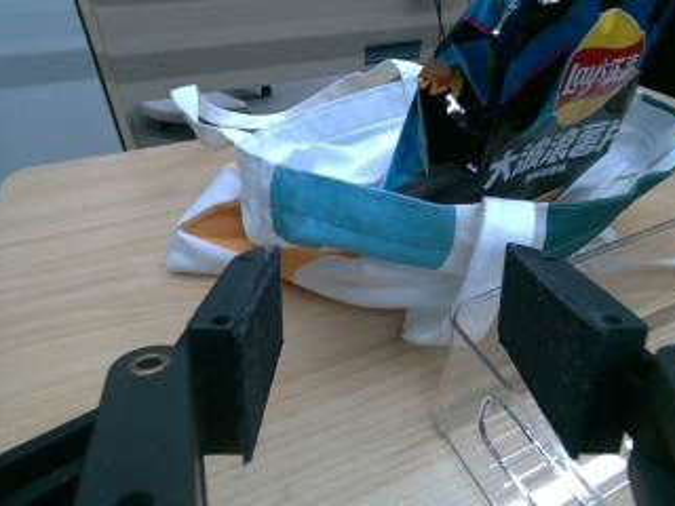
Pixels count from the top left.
Say which is nearer to the lens: the chip bag at pixel (541, 104) or point (68, 222). Reply in plain English.
Answer:
The chip bag at pixel (541, 104) is in front.
What's the range from the camera to the tote at pixel (351, 211)? Reply in plain English.
Answer:
It's about 21.7 cm away.
Say the depth of point (300, 209). Reply in plain English.
Answer:
I'd estimate 22.4 cm.
How far does point (114, 100) lie from the point of view of this shot? Reply in plain English.
Answer:
It's about 129.4 cm away.
Is the camera more than 9 cm away from point (211, 401)?
Answer:
nope
Give me the depth of point (384, 79). Reply in plain English.
Answer:
Depth: 43.1 cm.
